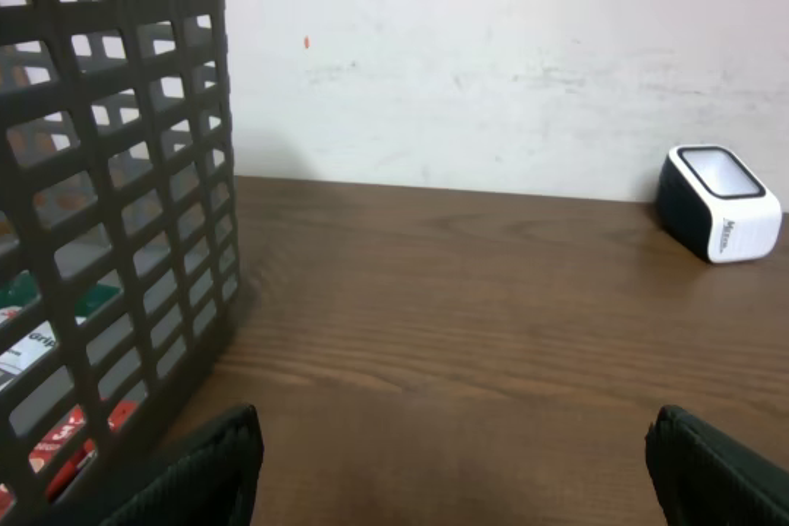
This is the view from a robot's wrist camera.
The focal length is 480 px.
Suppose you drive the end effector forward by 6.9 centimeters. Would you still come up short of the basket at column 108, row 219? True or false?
true
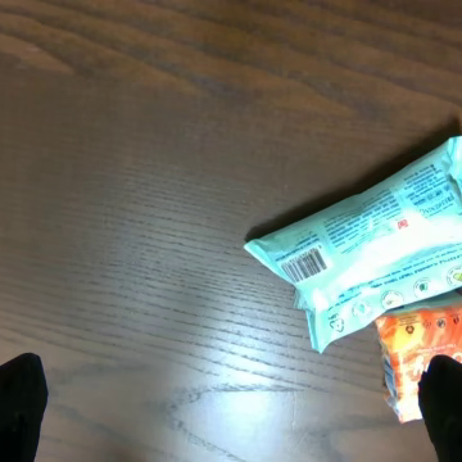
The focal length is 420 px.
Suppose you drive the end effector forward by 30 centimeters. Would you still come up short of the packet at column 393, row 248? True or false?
false
